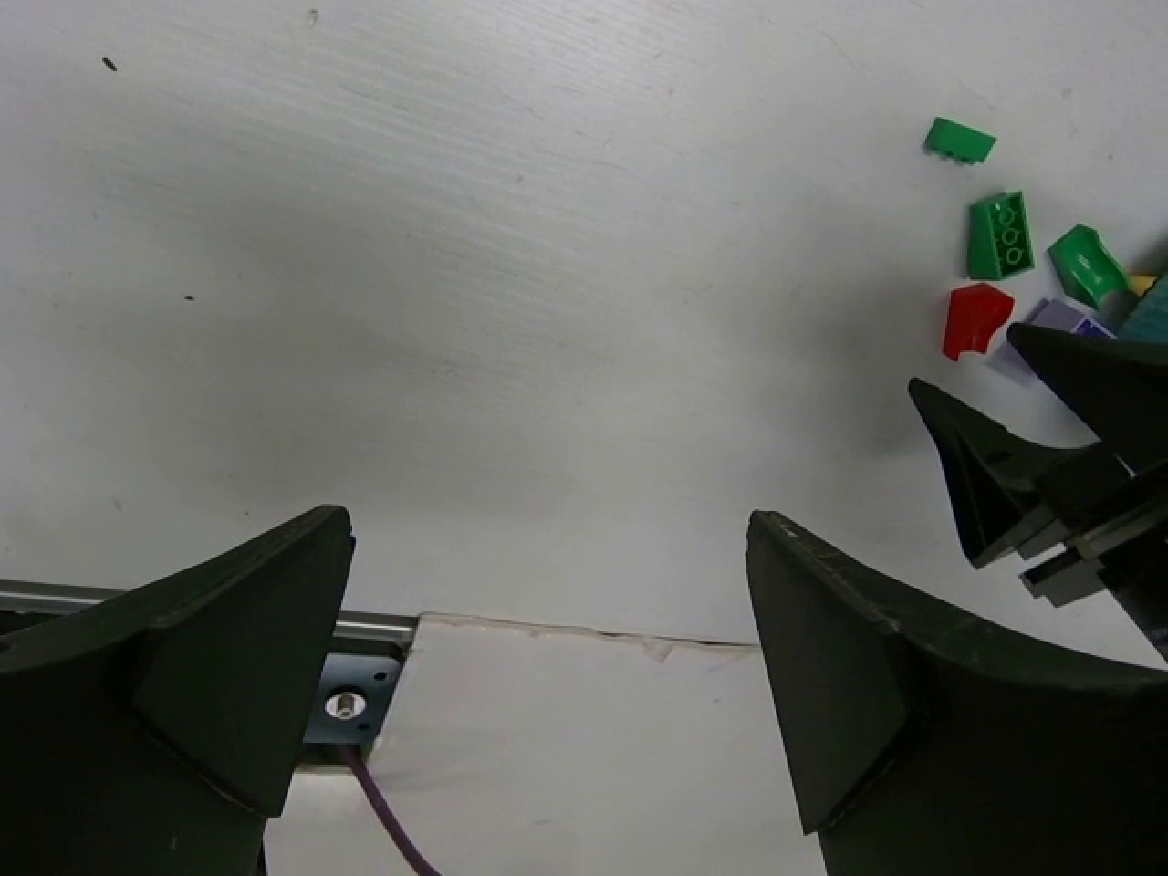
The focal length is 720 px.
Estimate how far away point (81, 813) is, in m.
0.071
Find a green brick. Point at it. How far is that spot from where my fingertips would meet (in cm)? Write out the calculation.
Where the fingertips would meet: pixel (544, 525), depth ≈ 14.9 cm
Green brick: pixel (999, 254), depth ≈ 29.0 cm
Ahead = object depth - fingertip depth = 29.0 - 14.9 = 14.1 cm
Right of the fingertips ≈ 18.0 cm
Down from the fingertips ≈ -9.4 cm
Straight-line distance = √(ahead² + right² + down²) = √(14.1² + 18.0² + (-9.4)²) = 24.7 cm
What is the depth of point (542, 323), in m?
0.276
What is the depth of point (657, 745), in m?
0.451
